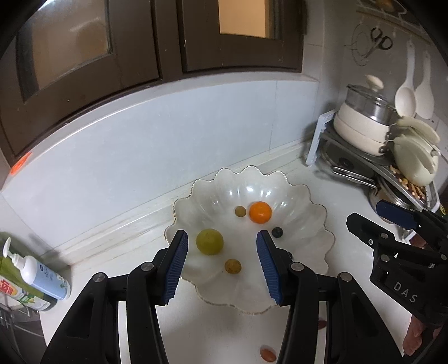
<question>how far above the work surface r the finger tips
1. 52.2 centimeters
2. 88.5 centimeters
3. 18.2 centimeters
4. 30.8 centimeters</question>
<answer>3</answer>
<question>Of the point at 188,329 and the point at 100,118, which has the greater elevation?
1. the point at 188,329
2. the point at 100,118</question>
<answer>2</answer>
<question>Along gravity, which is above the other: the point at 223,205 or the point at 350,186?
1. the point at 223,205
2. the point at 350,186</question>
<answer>1</answer>
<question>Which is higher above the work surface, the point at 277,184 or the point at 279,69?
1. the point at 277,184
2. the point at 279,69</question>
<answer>2</answer>
